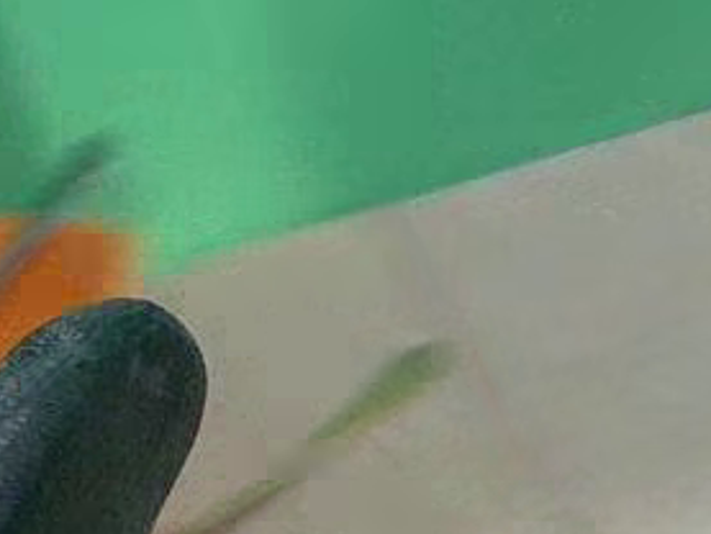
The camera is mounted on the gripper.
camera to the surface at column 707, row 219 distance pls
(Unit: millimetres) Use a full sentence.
The surface at column 707, row 219 sits 431 millimetres from the camera.
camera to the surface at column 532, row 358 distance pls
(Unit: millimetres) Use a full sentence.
The surface at column 532, row 358 sits 376 millimetres from the camera.
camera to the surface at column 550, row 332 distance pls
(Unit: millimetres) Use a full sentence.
The surface at column 550, row 332 sits 386 millimetres from the camera.
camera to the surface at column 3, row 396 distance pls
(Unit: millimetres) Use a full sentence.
The surface at column 3, row 396 sits 78 millimetres from the camera.
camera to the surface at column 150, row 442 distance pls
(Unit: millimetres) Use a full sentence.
The surface at column 150, row 442 sits 89 millimetres from the camera.
